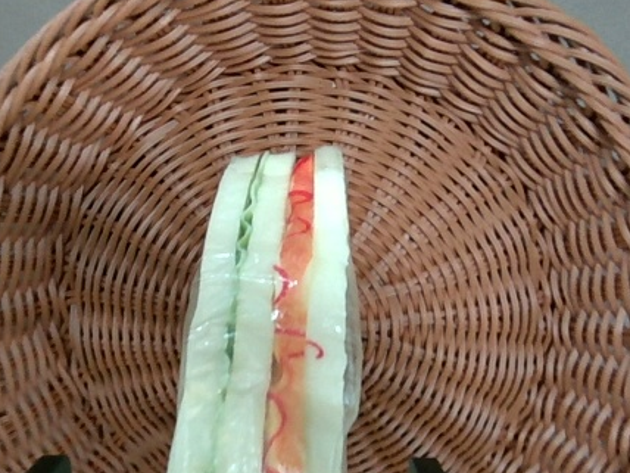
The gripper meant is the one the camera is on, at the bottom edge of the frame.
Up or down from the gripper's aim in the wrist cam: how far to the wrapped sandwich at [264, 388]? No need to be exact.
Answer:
up by 2 centimetres
